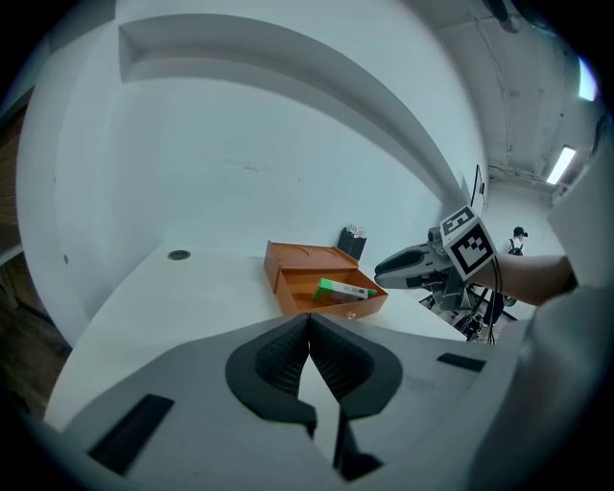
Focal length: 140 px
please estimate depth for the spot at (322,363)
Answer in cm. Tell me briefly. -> In this image, the depth of the spot at (322,363) is roughly 8.5 cm.
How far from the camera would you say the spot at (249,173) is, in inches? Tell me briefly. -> The camera is separated from the spot at (249,173) by 15.9 in.
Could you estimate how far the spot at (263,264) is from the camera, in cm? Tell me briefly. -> The spot at (263,264) has a depth from the camera of 43.8 cm.
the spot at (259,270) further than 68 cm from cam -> No.
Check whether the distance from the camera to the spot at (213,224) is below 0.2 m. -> No.
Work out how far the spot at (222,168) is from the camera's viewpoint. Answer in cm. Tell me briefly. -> The camera sees the spot at (222,168) at a depth of 36.3 cm.
